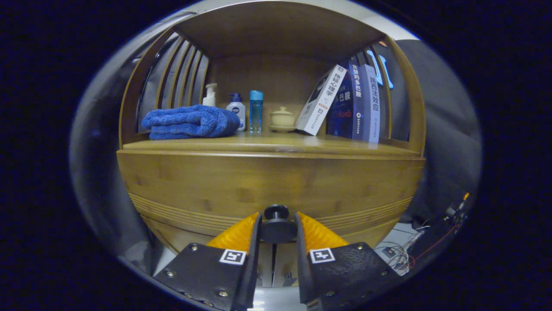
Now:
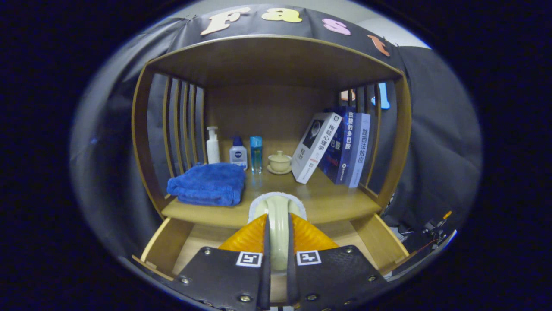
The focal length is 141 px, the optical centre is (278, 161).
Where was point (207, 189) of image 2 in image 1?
[186, 111]
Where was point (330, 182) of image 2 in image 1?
[345, 138]
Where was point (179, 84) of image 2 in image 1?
[188, 45]
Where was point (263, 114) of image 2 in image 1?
[266, 79]
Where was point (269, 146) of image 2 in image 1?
[271, 107]
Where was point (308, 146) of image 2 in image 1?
[315, 98]
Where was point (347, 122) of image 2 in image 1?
[352, 72]
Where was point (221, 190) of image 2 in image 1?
[203, 111]
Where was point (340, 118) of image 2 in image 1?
[344, 70]
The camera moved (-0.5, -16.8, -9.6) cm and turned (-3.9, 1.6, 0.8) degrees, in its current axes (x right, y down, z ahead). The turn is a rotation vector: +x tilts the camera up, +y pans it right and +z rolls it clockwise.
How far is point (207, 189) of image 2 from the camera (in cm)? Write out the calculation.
Match in image 1: (186, 111)
Lens distortion: too large to triangulate
Estimated depth: about 26.5 cm
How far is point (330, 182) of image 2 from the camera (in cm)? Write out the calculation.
Match in image 1: (345, 138)
Lens distortion: too large to triangulate
Estimated depth: about 42.2 cm
